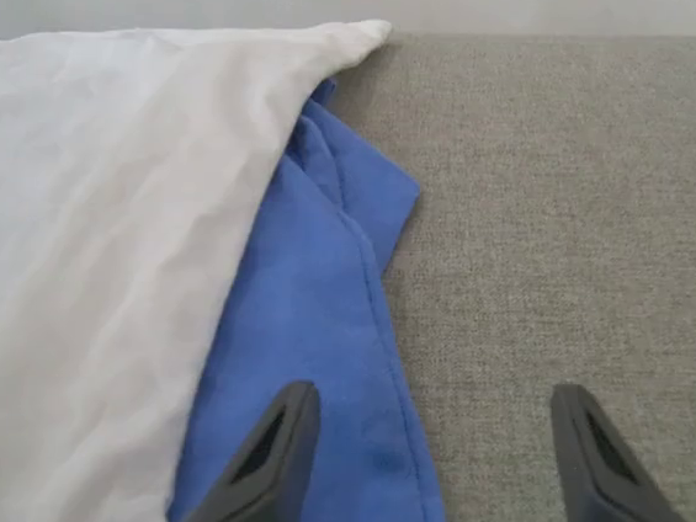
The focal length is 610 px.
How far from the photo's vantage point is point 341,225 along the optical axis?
16.9 cm

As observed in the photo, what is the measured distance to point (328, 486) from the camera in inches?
4.62

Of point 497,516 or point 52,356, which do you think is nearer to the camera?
point 497,516

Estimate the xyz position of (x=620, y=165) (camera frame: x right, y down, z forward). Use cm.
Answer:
(9.6, -3.4, 21.3)

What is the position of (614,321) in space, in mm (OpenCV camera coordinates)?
(71, 15, 154)

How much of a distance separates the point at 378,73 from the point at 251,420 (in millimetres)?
197

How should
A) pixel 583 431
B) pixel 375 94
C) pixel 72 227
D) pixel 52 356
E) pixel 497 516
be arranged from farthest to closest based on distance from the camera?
pixel 375 94
pixel 72 227
pixel 52 356
pixel 497 516
pixel 583 431

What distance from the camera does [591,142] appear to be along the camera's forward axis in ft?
0.745

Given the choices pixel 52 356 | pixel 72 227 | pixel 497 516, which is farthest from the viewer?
pixel 72 227

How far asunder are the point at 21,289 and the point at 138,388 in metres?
0.044

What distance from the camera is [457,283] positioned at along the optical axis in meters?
0.169

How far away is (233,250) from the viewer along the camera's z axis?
0.160 metres

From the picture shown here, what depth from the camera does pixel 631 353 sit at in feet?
0.477

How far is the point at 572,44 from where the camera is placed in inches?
12.56

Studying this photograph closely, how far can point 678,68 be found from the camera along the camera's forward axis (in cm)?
28.2

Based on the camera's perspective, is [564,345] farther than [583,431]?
Yes

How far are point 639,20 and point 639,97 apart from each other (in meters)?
0.237

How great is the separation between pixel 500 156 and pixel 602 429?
0.145 metres

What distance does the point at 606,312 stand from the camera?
15.7 centimetres

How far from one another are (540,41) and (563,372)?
0.231 m

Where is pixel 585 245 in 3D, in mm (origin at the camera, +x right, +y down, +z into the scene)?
(71, -5, 179)

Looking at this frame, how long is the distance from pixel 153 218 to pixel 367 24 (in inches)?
7.79
